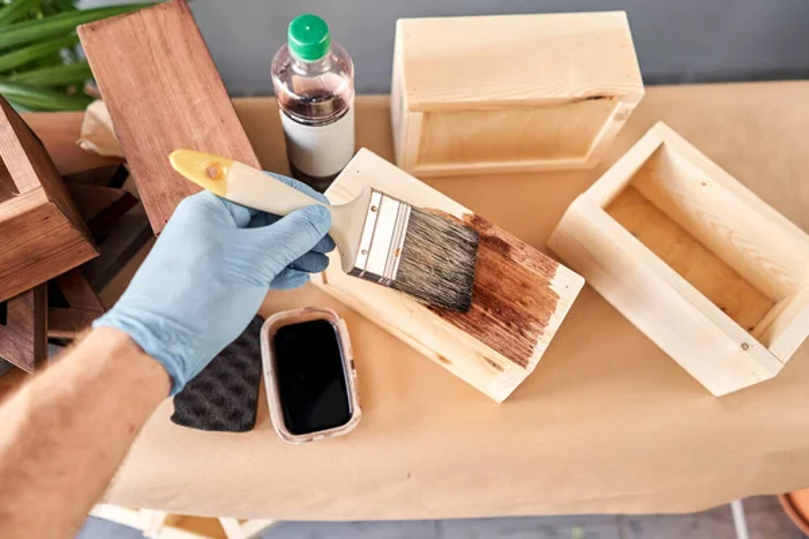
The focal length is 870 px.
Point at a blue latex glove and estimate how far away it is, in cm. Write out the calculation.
Position in the image: (215, 276)
Edge pixels: (134, 338), (325, 198)
Apparent span = sqrt((325 - 134)**2 + (338 - 198)**2) = 237 px
Real span ~ 16.8 cm
Distance = focal length * real span / apparent span = 870 * 16.8 / 237 = 61.7 cm
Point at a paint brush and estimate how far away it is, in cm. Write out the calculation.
Position in the image: (360, 231)
Edge pixels: (171, 152), (473, 276)
Apparent span = sqrt((473 - 171)**2 + (276 - 152)**2) = 326 px
Real span ~ 24.1 cm
Distance = focal length * real span / apparent span = 870 * 24.1 / 326 = 64.3 cm
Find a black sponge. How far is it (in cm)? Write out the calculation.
Position in the image: (225, 388)
Edge pixels: (196, 427), (262, 320)
Apparent span = sqrt((262 - 196)**2 + (427 - 320)**2) = 126 px
Real span ~ 10.4 cm
Distance = focal length * real span / apparent span = 870 * 10.4 / 126 = 71.8 cm
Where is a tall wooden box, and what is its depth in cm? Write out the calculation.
Position in the image: (496, 297)
Edge pixels: (326, 192), (542, 353)
Apparent span = sqrt((542 - 326)**2 + (353 - 192)**2) = 269 px
Real span ~ 21.3 cm
Distance = focal length * real span / apparent span = 870 * 21.3 / 269 = 68.9 cm
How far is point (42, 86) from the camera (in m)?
0.791
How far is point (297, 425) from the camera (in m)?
0.714
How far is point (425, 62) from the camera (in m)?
0.718
